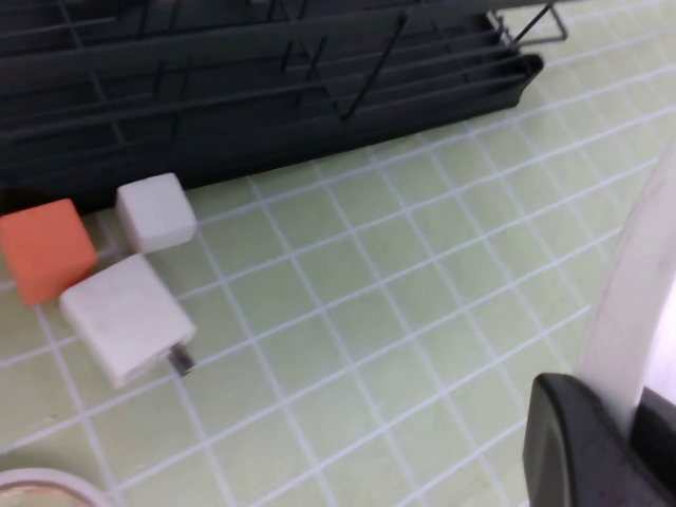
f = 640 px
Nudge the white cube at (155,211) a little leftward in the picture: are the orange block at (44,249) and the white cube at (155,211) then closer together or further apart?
Closer together.
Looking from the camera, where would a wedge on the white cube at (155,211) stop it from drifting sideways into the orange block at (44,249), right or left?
Left.
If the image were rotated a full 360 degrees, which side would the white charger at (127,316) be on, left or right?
Left.
